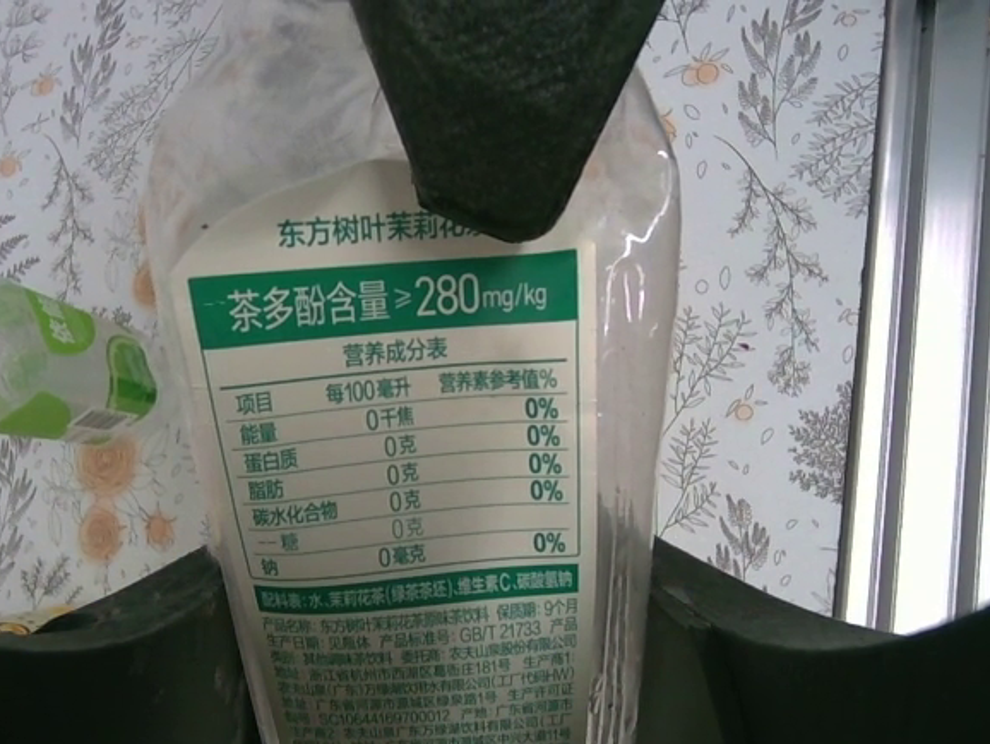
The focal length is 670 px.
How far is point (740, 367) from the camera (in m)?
0.310
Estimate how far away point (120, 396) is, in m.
0.329
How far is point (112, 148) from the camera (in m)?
0.412
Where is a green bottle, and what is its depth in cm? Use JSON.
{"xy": [17, 362], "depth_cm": 27.3}
